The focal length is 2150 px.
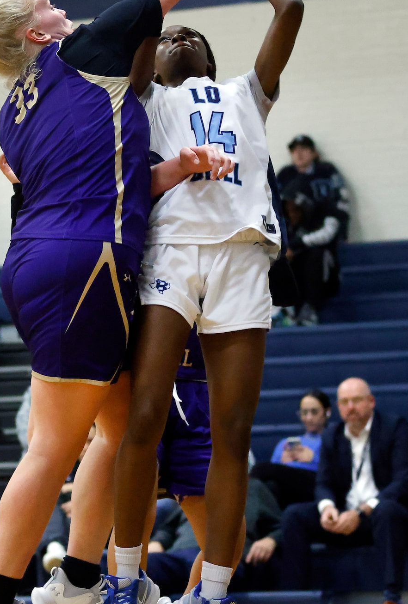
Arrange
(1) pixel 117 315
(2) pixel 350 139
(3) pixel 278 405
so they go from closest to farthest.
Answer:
(1) pixel 117 315 → (3) pixel 278 405 → (2) pixel 350 139

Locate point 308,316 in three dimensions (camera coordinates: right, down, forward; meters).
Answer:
(0.85, 0.12, 17.48)

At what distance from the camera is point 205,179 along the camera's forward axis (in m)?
6.20

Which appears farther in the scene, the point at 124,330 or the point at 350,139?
the point at 350,139

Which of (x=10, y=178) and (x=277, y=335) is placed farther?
(x=277, y=335)

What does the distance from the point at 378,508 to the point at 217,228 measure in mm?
5503

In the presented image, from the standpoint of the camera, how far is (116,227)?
5.73 metres

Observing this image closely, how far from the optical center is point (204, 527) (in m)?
7.91

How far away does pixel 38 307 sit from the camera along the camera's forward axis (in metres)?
5.68

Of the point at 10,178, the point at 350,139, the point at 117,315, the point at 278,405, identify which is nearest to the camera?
the point at 117,315

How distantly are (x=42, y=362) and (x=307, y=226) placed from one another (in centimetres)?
1229

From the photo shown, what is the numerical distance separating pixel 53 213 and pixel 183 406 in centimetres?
238

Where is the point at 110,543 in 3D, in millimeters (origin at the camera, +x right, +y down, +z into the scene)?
(-315, 817, 7272)

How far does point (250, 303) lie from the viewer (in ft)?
20.2

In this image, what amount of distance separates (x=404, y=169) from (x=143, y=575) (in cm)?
1372

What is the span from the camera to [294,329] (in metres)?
16.8

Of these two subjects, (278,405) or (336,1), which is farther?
(336,1)

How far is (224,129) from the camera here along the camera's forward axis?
20.9 feet

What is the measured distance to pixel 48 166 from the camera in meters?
5.83

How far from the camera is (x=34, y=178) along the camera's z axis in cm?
592

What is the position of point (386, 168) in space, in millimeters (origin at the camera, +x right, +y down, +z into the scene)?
(1679, -1223, 19742)

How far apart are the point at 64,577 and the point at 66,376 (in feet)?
2.81

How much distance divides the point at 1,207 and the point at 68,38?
15.5 meters
